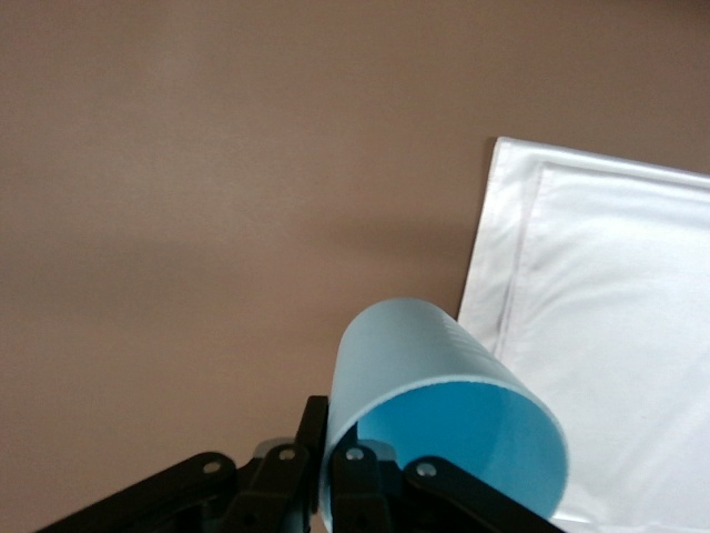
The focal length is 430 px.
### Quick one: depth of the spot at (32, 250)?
The spot at (32, 250) lies at roughly 15.0 in from the camera.

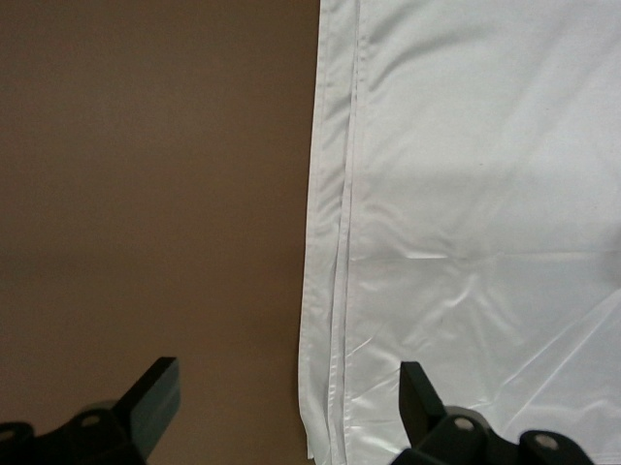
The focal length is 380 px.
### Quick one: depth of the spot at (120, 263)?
The spot at (120, 263) lies at roughly 17.9 in from the camera.

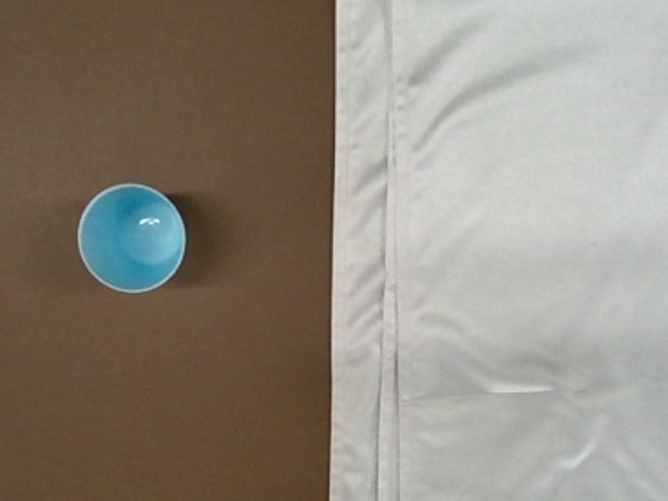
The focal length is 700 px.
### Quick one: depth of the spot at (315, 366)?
The spot at (315, 366) lies at roughly 23.0 in from the camera.

